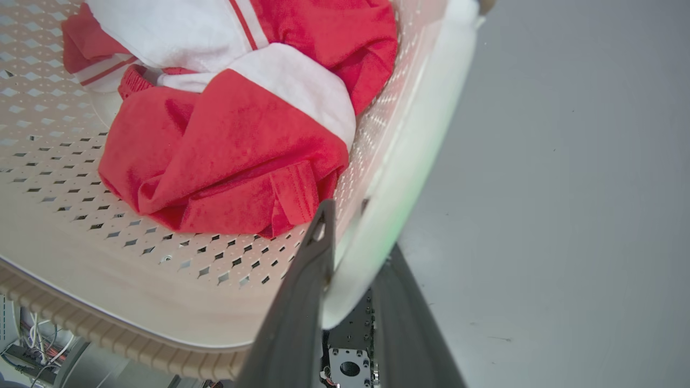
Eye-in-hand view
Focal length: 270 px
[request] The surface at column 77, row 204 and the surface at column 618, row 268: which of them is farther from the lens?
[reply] The surface at column 618, row 268.
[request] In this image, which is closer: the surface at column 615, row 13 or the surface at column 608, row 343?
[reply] The surface at column 615, row 13.
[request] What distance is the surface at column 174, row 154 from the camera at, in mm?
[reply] 172 mm.
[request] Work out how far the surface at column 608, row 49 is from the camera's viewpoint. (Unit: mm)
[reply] 352 mm.
